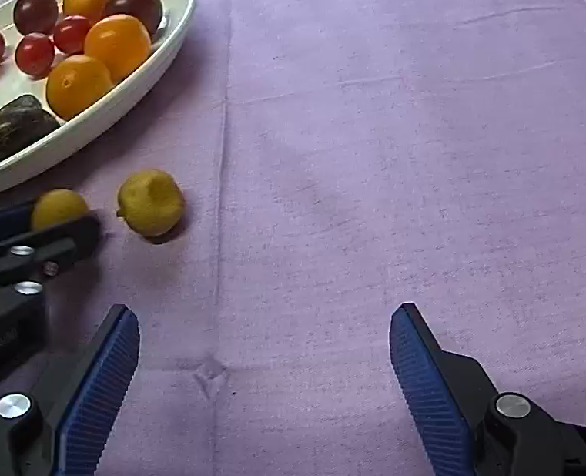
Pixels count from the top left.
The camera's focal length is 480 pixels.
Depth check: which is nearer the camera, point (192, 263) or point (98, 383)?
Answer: point (98, 383)
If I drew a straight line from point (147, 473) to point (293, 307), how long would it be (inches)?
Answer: about 2.9 inches
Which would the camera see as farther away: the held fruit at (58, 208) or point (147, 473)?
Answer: the held fruit at (58, 208)
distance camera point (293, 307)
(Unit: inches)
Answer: about 6.2 inches
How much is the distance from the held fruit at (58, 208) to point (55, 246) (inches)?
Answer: about 1.1 inches
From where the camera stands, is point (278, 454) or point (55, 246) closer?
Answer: point (278, 454)
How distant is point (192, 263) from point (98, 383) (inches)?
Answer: about 3.6 inches
